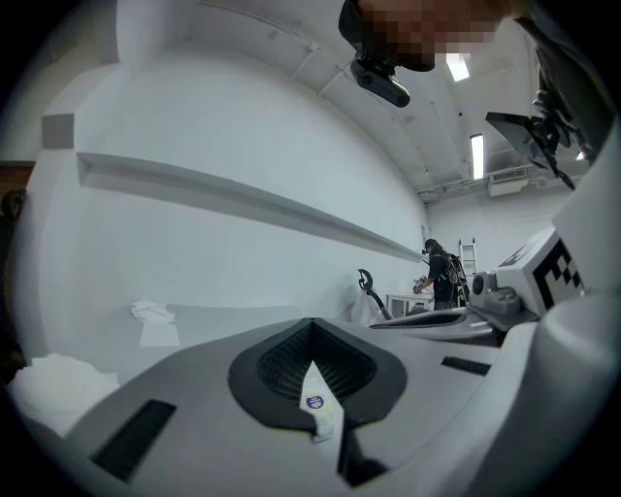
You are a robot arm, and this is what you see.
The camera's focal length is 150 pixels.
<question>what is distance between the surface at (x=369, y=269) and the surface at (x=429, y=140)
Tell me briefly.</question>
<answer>Around 2.61 m, point to point.</answer>
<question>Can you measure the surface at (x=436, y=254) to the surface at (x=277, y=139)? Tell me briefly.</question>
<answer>Best guess: 2.27 m.</answer>
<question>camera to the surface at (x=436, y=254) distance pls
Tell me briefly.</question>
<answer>1.64 m.</answer>
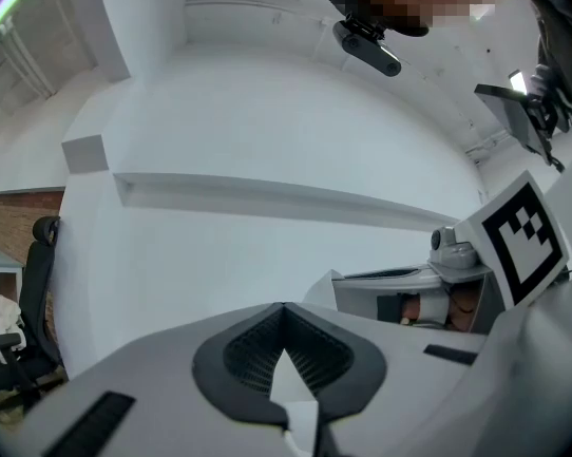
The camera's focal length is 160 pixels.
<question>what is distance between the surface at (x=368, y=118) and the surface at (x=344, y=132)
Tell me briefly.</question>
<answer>Around 0.45 m, point to point.</answer>
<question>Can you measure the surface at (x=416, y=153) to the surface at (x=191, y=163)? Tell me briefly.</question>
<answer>Best guess: 2.03 m.</answer>
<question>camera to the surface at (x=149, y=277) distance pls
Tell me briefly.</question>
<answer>0.71 m.</answer>
